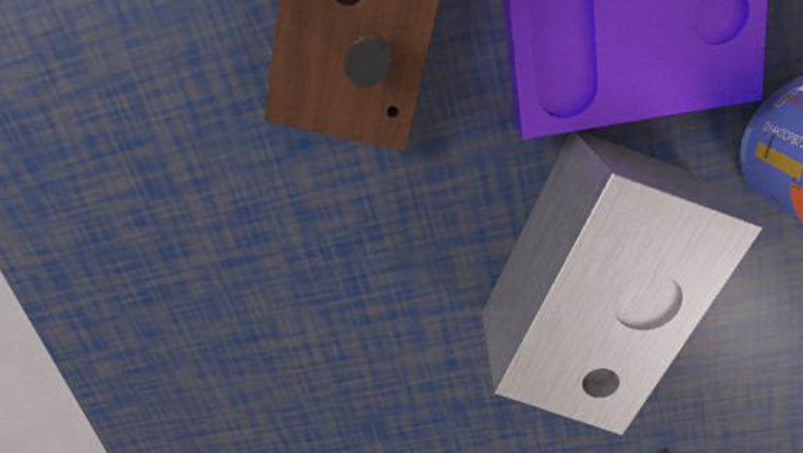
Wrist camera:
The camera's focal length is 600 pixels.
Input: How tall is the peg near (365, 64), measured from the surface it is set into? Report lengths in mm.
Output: approximately 32 mm
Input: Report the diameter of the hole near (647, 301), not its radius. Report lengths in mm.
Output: approximately 31 mm
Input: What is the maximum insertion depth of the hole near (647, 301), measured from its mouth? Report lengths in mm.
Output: approximately 3 mm
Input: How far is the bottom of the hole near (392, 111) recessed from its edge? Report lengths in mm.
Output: approximately 12 mm
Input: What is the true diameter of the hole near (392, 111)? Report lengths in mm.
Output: approximately 6 mm
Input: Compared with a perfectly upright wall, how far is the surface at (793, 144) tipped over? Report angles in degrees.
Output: approximately 0 degrees
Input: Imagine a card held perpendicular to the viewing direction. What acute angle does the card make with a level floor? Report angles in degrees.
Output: approximately 23 degrees
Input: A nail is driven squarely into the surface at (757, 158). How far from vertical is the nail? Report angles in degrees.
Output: approximately 90 degrees
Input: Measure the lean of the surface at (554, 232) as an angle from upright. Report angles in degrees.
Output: approximately 0 degrees
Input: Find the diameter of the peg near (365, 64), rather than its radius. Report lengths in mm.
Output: approximately 20 mm
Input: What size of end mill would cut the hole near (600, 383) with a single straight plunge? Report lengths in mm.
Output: approximately 18 mm
